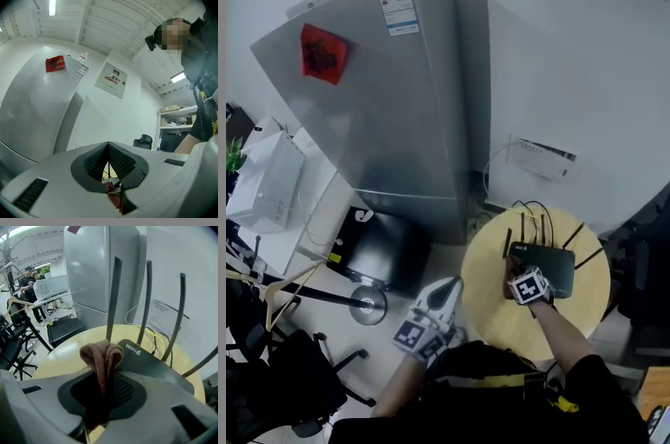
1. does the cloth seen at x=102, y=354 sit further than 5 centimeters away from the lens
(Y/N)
Y
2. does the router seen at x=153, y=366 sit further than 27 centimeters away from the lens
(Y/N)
N
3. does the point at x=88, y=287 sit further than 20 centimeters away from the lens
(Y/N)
Y
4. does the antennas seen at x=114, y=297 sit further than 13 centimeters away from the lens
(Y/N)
N
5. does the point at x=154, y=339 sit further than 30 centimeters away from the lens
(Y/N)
N
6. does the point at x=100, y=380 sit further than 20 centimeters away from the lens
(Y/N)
N
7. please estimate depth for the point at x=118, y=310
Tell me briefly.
The camera sees the point at x=118, y=310 at a depth of 58.9 centimeters.
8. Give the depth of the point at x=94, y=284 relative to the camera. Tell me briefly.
Looking through the camera, the point at x=94, y=284 is about 36.9 centimeters away.
